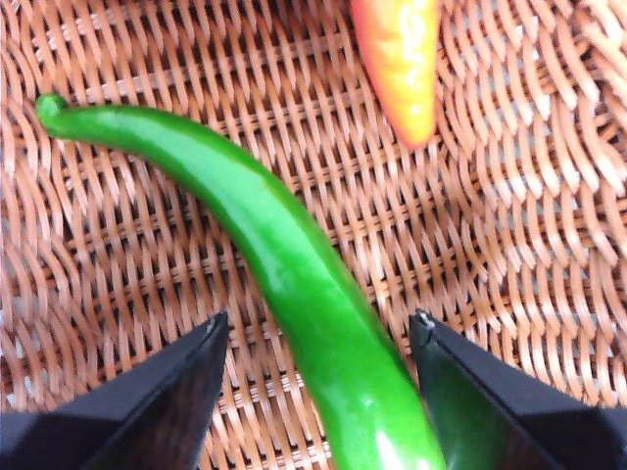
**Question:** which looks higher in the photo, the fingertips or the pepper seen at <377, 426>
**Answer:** the fingertips

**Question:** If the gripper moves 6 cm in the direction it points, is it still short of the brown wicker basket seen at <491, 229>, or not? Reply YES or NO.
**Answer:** NO

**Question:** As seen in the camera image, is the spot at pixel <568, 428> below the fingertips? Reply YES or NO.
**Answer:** YES

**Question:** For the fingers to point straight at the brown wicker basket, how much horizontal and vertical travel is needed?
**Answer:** right: 5.7 cm and up: 2.2 cm

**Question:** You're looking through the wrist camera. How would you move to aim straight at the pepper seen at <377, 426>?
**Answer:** right: 1.4 cm and down: 1.3 cm

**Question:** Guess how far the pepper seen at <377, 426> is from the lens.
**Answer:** around 11.2 cm

